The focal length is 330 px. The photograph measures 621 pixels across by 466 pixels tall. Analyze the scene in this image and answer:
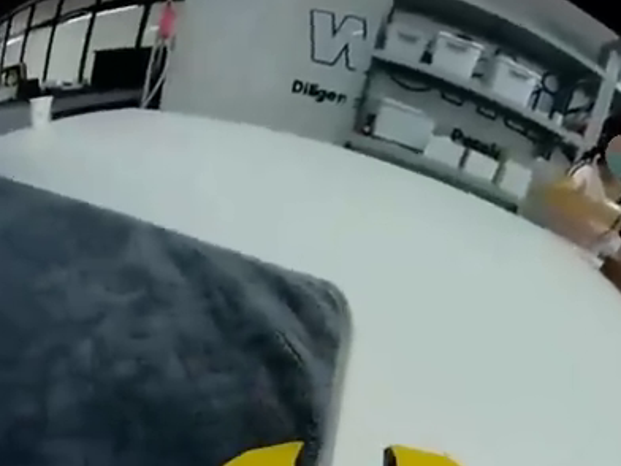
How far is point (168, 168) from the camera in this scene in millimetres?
445

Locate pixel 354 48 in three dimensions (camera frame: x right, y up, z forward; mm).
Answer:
(308, 1478, 2349)

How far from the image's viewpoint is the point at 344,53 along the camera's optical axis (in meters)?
2.378

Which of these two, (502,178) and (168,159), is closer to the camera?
(168,159)

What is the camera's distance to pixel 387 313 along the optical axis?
0.242 meters

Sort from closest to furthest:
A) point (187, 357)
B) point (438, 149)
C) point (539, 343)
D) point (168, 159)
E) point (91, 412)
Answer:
point (91, 412)
point (187, 357)
point (539, 343)
point (168, 159)
point (438, 149)

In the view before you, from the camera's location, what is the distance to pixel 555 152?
2158 millimetres

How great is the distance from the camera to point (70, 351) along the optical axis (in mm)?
136

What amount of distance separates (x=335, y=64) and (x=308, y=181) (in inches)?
90.28

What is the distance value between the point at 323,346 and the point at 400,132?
216.7 centimetres

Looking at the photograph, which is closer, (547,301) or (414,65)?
(547,301)

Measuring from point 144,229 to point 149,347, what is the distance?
142mm

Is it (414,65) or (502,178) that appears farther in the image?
(502,178)

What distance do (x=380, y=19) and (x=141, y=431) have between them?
2818 millimetres

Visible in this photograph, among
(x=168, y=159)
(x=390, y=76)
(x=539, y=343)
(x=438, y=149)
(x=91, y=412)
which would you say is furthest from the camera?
(x=390, y=76)

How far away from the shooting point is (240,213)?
0.349m

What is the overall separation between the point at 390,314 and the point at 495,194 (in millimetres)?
2197

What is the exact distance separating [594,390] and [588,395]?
1.9cm

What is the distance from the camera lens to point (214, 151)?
23.29 inches

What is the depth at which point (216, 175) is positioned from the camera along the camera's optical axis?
457 millimetres

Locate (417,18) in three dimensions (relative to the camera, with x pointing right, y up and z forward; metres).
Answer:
(0.758, 1.697, 2.102)

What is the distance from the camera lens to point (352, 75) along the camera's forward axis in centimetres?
242.9

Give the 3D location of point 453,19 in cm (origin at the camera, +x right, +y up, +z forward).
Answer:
(100.7, 166.9, 198.9)
